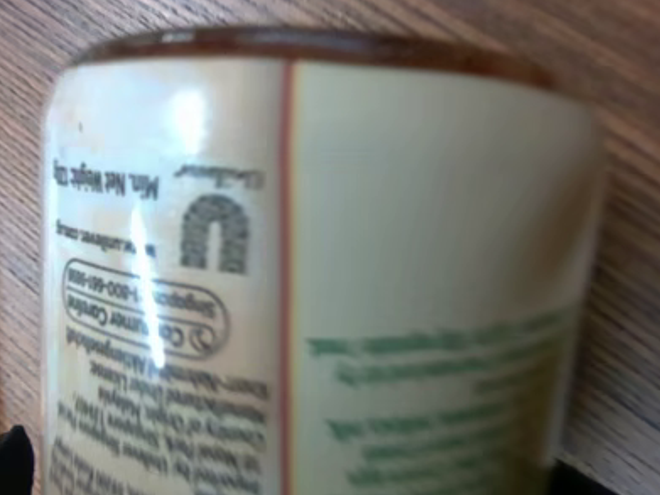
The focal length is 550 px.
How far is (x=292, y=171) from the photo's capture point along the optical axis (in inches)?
1.95

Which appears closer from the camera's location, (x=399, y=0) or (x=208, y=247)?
(x=208, y=247)

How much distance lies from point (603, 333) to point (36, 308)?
12.6 cm

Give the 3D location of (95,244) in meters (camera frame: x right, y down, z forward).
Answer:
(-0.023, 0.000, 0.052)

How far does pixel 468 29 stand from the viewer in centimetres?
10.0

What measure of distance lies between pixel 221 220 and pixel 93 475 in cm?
3.1

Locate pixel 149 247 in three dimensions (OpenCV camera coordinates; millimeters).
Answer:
(-17, 0, 50)

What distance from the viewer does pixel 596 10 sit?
3.78 inches

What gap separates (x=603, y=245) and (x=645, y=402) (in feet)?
0.09

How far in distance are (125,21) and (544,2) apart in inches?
3.24

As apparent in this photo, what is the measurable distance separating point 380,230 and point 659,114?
0.07m

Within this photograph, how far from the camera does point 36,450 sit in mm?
137

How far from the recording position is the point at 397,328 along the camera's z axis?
5.3 cm

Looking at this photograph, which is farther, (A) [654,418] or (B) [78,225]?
(A) [654,418]

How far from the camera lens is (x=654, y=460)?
103mm

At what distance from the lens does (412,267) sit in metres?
0.05

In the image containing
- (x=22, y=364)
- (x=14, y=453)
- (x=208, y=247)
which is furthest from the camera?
(x=22, y=364)

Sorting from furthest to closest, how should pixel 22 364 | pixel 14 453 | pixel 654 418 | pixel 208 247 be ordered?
pixel 22 364 → pixel 654 418 → pixel 14 453 → pixel 208 247

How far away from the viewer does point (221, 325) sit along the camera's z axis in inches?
1.95

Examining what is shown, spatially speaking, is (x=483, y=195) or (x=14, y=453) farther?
(x=14, y=453)

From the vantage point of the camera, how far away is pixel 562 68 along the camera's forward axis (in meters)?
0.10

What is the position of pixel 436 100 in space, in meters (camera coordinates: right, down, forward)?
(0.009, -0.013, 0.051)
